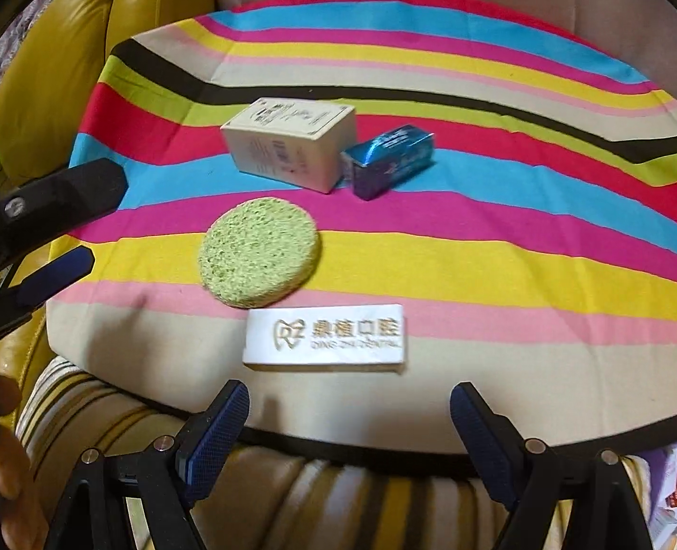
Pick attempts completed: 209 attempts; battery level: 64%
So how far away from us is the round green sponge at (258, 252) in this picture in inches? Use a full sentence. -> From the viewpoint of this photo, the round green sponge at (258, 252) is 6.7 inches away.
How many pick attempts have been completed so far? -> So far, 209 pick attempts have been completed.
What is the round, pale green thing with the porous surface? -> It looks like a sponge.
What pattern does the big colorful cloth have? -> Wide multicolored stripes
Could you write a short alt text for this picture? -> A few small items rest on a brightly colored cloth, with dark gripper fingers reaching in from the edges.
